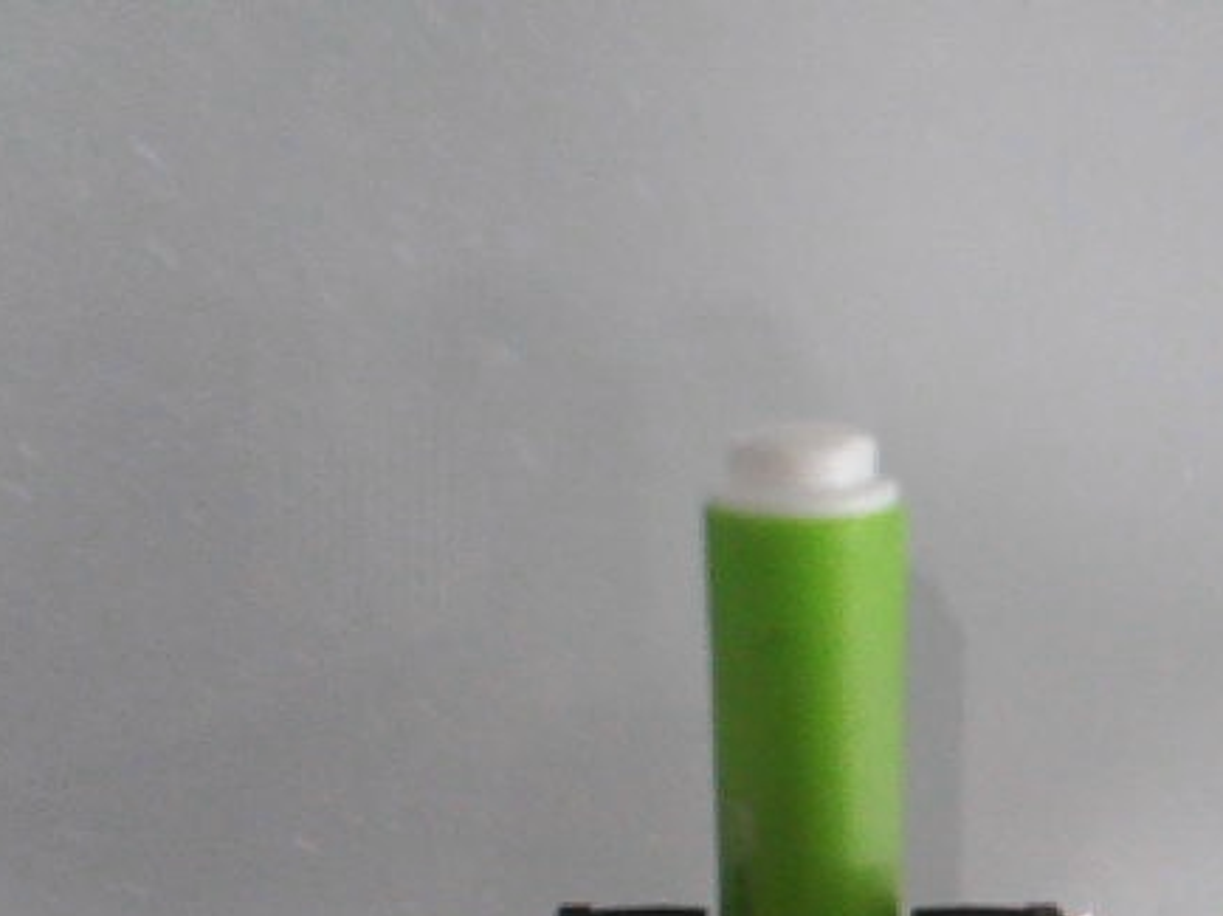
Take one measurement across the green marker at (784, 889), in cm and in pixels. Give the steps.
Real size: about 1.3 cm
Opposite edges: (719, 889), (900, 889)
Size in pixels = 900 - 719 = 181 px
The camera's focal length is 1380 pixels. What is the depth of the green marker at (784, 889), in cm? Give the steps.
Depth = focal length * real size / size in pixels = 1380 * 1.3 / 181 = 9.9 cm
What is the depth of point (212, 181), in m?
0.128
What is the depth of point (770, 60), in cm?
12.9
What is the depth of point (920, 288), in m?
0.134
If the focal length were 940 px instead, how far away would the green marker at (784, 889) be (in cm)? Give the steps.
Depth = focal length * real size / size in pixels = 940 * 1.3 / 181 = 6.8 cm
